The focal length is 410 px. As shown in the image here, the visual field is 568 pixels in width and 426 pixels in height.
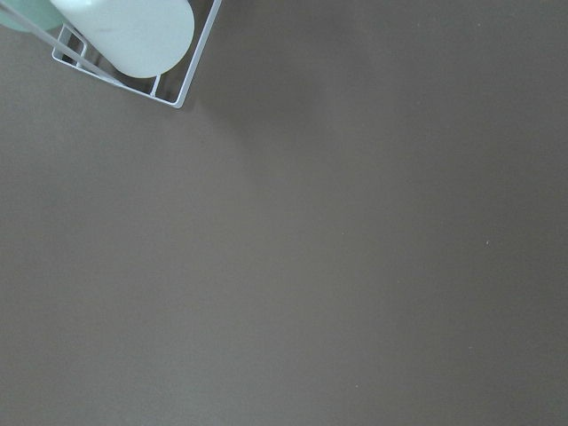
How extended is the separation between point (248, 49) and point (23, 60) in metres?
0.23

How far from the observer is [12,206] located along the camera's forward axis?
1.350 ft

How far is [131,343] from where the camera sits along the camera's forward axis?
0.41 m

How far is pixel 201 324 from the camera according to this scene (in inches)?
15.85

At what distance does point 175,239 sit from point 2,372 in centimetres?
22.4

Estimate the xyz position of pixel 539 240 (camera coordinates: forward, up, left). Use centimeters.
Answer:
(38.4, -2.4, -23.8)

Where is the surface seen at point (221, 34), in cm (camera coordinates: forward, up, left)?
(39.8, 17.5, 6.1)

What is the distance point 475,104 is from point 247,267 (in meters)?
0.27

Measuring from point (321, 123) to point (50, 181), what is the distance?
0.27 m

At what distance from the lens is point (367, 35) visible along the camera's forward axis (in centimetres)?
39.0

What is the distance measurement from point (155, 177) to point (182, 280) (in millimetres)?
104

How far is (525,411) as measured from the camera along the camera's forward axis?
38.7 cm

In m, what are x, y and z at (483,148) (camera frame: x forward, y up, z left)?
(0.386, 0.062, -0.186)

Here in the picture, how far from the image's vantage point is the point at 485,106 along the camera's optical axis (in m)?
0.39

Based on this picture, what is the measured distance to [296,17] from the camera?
0.39m

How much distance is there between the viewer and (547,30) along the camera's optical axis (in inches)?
15.00

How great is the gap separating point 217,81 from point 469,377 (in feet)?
1.22

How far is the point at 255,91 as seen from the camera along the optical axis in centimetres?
39.7
